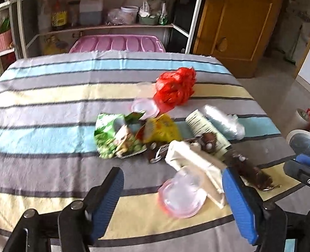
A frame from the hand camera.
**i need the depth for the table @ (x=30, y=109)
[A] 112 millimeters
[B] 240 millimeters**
[B]

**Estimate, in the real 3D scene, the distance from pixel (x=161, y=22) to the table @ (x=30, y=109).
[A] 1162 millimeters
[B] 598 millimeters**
[A]

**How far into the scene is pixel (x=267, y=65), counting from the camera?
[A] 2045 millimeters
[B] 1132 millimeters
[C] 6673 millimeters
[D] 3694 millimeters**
[A]

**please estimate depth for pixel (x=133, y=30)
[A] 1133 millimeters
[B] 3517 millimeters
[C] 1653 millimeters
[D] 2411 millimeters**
[A]

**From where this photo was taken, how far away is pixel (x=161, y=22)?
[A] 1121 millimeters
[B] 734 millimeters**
[A]

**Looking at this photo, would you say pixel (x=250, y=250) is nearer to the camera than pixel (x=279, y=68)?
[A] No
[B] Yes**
[B]

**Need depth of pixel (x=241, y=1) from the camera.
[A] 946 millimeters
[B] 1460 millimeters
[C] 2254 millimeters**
[A]

